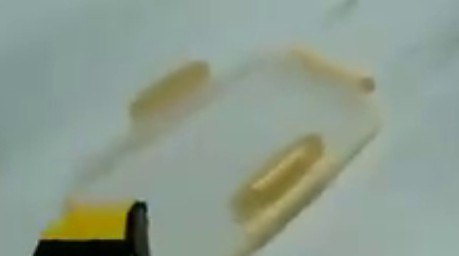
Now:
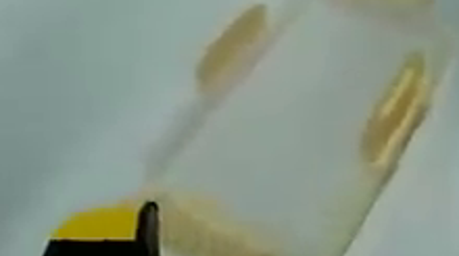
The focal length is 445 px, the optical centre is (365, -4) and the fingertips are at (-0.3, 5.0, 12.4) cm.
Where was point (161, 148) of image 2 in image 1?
[89, 169]
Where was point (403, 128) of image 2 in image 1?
[288, 200]
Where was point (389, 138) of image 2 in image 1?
[264, 209]
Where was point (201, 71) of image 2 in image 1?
[134, 111]
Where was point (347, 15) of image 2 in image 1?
[290, 85]
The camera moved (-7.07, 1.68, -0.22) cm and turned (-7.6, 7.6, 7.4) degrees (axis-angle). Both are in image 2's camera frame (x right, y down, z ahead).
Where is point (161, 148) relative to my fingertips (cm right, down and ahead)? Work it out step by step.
Same point in image 1: (89, 169)
Lens distortion: too large to triangulate
Estimated depth ≈ 20.7 cm
Right of the camera ≈ -10.8 cm
Down from the camera ≈ 8.1 cm
From the fingertips = (right, down, depth) - fingertips = (-10.8, 8.1, 20.7) - (-0.3, 5.0, 12.4) = (-10.5, 3.1, 8.3) cm
If I closed now, would that point be between the fingertips? no
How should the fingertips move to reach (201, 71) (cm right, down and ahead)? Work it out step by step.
Same point in image 1: (134, 111)
Lens distortion: too large to triangulate
Estimated depth ≈ 21.3 cm
Right of the camera ≈ -8.4 cm
Down from the camera ≈ 3.9 cm
From the fingertips = (right, down, depth) - fingertips = (-8.4, 3.9, 21.3) - (-0.3, 5.0, 12.4) = (-8.1, -1.1, 8.9) cm
If I closed now, would that point be between the fingertips? no
